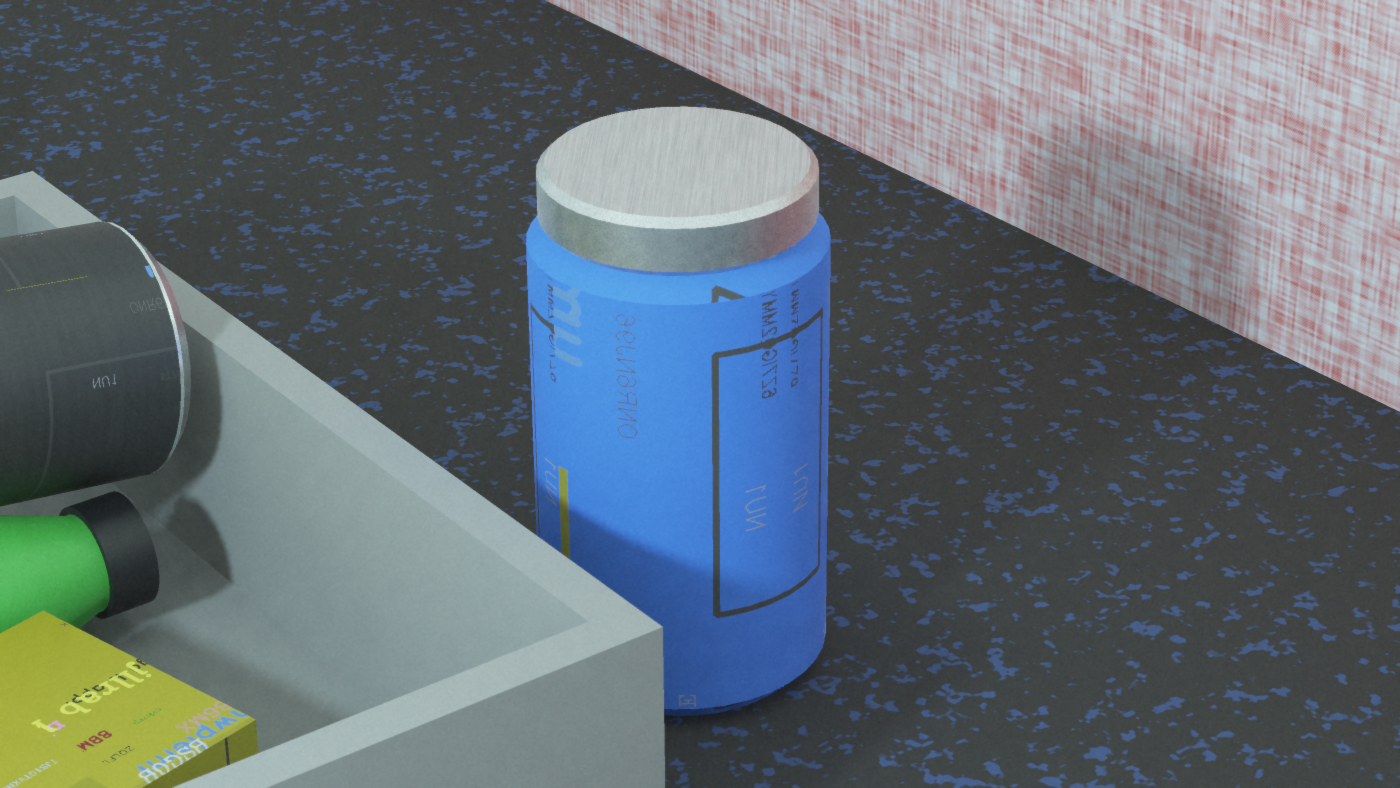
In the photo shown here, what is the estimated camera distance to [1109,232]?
1034 millimetres

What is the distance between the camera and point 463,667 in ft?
2.553

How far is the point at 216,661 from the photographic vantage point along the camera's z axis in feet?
2.759

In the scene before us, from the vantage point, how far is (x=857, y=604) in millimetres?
868

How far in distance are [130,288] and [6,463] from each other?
2.10 inches

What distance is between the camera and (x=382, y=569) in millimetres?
798

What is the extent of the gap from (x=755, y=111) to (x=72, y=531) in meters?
0.390

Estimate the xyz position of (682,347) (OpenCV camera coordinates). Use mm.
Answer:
(-4, -11, 767)

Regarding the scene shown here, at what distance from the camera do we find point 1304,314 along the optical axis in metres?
0.977

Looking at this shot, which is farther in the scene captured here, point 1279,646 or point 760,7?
point 760,7

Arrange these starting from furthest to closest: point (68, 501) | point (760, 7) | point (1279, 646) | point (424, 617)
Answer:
point (760, 7) > point (68, 501) > point (1279, 646) > point (424, 617)

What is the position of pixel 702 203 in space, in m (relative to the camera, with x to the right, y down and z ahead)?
(0.001, -0.044, 0.763)

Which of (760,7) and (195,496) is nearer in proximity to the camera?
(195,496)

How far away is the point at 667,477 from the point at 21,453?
0.159 meters

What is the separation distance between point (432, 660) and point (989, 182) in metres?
0.349

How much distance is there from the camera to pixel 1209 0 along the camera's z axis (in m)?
0.968

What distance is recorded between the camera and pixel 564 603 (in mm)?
729

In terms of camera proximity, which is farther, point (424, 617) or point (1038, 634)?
point (1038, 634)

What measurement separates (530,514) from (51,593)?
0.484 ft

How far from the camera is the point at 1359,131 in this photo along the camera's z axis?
36.88 inches

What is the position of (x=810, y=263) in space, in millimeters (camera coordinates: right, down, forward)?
(26, -31, 778)

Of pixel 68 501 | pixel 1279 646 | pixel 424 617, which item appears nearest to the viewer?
pixel 424 617

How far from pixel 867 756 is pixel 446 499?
0.408 feet
